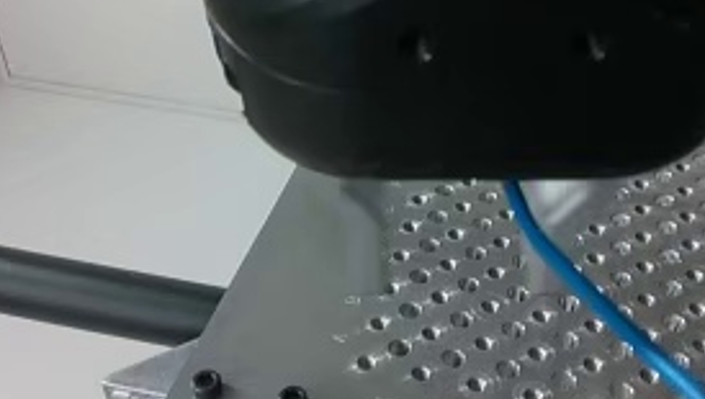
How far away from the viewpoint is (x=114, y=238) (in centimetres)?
135.1

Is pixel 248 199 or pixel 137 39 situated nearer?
pixel 248 199

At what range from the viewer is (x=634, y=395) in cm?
27.0

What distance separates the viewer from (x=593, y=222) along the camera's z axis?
1.134ft

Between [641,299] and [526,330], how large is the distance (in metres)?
0.05

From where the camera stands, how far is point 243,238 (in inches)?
53.21

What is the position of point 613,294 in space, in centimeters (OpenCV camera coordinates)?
(10.5, 3.8, 30.9)

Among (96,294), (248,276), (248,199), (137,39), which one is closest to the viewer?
(248,276)

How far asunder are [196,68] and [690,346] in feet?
4.54

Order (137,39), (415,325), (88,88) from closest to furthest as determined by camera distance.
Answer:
(415,325) < (137,39) < (88,88)

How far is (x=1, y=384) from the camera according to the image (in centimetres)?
113.8

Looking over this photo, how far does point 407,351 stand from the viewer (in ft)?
0.95

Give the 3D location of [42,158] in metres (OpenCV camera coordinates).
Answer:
(-0.584, -0.077, 1.525)

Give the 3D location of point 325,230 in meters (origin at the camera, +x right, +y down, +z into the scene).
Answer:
(-0.012, 0.013, 0.339)

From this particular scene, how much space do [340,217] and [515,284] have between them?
8.3cm

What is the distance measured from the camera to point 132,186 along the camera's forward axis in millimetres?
1458

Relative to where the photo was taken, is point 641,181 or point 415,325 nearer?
point 415,325

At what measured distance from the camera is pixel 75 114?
5.387 ft

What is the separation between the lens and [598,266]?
322 millimetres

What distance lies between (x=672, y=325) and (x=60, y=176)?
1360 mm

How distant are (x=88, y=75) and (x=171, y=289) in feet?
4.62

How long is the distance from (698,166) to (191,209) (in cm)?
113.0

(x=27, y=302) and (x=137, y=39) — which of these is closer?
(x=27, y=302)
